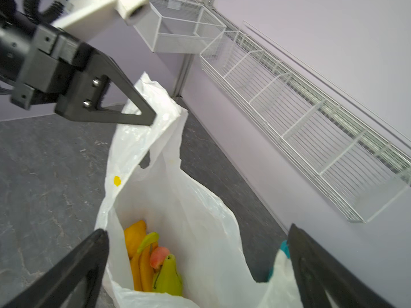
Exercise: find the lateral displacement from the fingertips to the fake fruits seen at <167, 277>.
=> 0.058 metres to the left
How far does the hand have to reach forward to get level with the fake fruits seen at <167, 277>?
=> 0.156 metres
